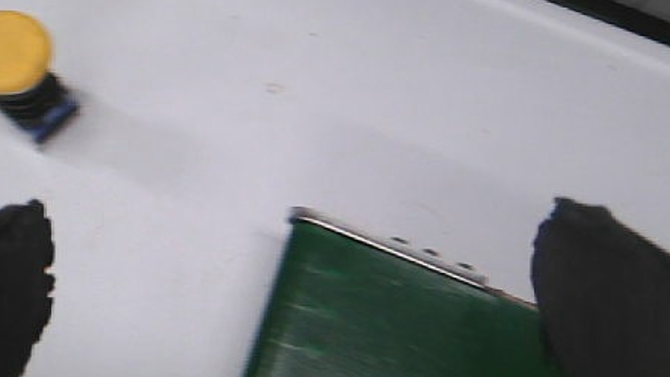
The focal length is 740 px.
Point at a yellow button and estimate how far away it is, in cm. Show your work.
Location: (3, 47)
Edges: (4, 11), (4, 94)
Span in the image = 94 - 11 = 83 px
Physical span ≈ 3.6 cm
Depth = focal length × physical span / span in the image = 740 × 3.6 / 83 = 32.1 cm
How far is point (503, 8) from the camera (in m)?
0.436
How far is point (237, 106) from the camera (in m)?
0.387
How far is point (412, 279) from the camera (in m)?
0.293
